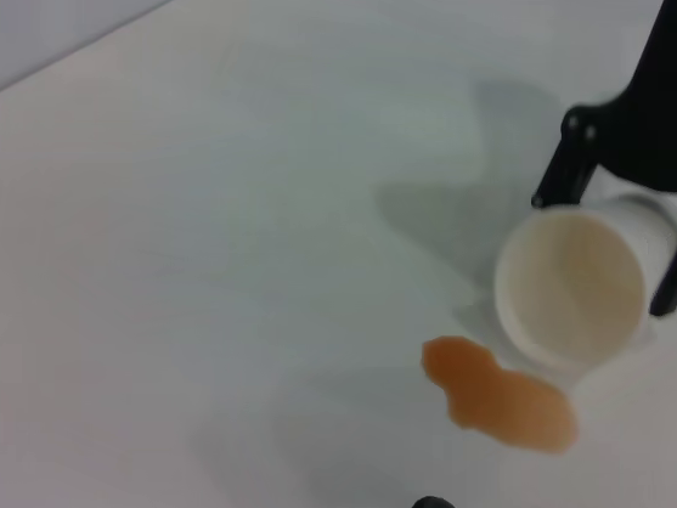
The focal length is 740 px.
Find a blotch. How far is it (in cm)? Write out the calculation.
Pixel: (502, 396)
Opposite edges: (421, 358), (571, 443)
Apparent size = sqrt((571 - 421)**2 + (443 - 358)**2) = 172 px
True size ~ 7.4 cm
Depth = focal length * true size / apparent size = 740 * 7.4 / 172 = 31.8 cm
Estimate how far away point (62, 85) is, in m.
0.490
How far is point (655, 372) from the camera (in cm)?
35.3
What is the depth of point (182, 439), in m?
0.301
